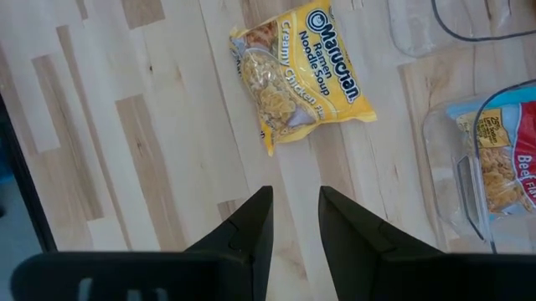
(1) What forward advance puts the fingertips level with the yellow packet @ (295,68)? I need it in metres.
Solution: Estimated 0.194 meters.
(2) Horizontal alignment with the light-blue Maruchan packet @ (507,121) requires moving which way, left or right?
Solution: For the light-blue Maruchan packet @ (507,121), it's right.
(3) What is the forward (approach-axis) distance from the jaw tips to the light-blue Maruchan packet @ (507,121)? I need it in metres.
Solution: 0.151 meters from the fingertips.
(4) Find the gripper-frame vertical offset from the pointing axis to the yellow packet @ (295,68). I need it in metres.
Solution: The gripper should go 0.040 meters up.
